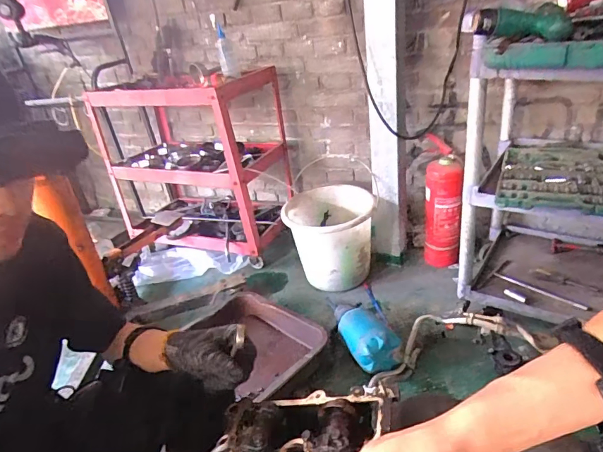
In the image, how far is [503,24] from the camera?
87.3 centimetres

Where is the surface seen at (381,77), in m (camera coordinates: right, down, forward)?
(0.267, -0.492, 1.377)

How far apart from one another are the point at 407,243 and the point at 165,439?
49.62 inches

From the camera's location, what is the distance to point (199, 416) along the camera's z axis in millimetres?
779

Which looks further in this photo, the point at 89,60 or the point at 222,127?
the point at 89,60

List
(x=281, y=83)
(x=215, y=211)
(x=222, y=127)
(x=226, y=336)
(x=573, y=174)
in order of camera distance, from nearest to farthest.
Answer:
1. (x=226, y=336)
2. (x=573, y=174)
3. (x=222, y=127)
4. (x=281, y=83)
5. (x=215, y=211)

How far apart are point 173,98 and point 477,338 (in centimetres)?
128.7

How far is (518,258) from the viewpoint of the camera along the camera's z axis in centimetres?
140.9

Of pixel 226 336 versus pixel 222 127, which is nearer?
pixel 226 336

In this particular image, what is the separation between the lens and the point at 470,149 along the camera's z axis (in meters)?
1.096

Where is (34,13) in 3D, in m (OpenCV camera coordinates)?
(-1.398, -1.118, 2.274)

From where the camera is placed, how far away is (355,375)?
120.5 centimetres

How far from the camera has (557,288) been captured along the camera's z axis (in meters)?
1.249

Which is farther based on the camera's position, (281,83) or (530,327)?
(281,83)

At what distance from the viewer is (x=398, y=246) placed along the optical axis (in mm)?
1681

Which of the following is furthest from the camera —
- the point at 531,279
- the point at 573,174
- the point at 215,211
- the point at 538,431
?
the point at 215,211

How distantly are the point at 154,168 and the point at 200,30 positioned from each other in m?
0.651

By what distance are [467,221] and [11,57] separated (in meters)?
2.538

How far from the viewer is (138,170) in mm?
1826

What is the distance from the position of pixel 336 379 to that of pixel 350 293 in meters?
0.437

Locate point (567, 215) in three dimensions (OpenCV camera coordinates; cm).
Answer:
(64.5, -2.6, 98.2)

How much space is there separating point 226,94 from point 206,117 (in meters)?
0.617

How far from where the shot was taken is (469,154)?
1.097 metres
